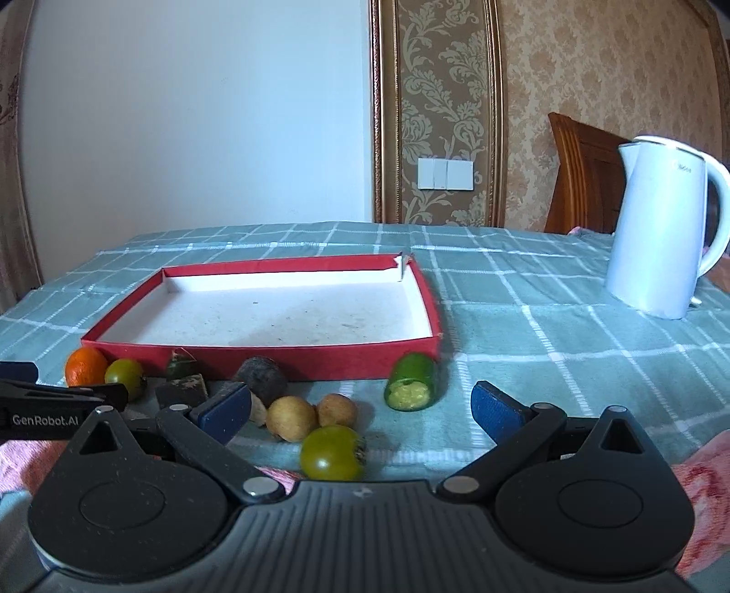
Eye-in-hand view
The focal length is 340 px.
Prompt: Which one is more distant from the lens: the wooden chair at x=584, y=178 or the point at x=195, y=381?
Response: The wooden chair at x=584, y=178

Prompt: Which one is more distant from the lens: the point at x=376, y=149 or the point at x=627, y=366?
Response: The point at x=376, y=149

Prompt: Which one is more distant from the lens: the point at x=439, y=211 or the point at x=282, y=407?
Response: The point at x=439, y=211

